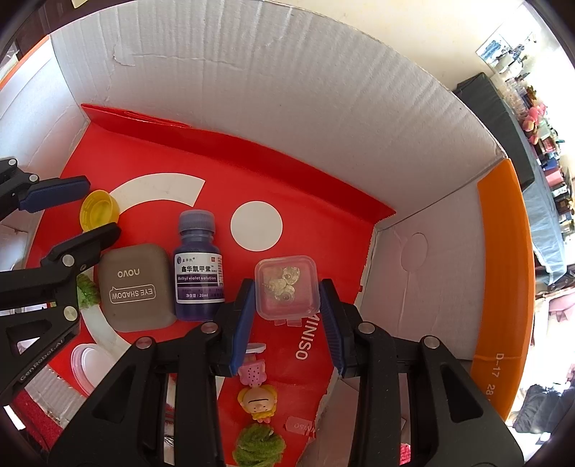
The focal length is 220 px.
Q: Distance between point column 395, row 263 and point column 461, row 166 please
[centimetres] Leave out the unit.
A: 7.9
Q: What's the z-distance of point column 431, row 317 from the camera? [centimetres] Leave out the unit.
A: 9.3
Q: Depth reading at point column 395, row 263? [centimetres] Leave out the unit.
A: 13.8
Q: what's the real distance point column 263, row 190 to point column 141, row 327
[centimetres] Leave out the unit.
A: 12.3
